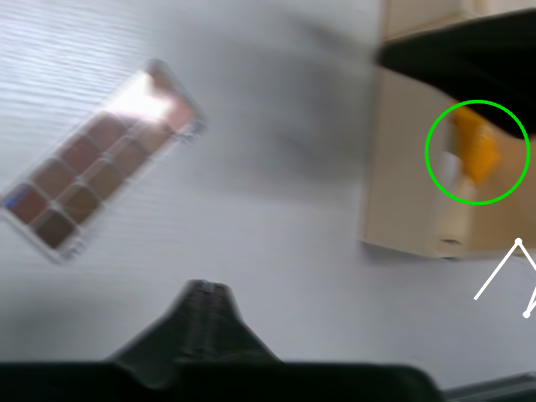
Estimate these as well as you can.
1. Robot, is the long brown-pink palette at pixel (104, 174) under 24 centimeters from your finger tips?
yes
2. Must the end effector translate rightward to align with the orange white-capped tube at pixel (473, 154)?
yes
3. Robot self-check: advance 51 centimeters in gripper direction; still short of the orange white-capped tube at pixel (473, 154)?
no
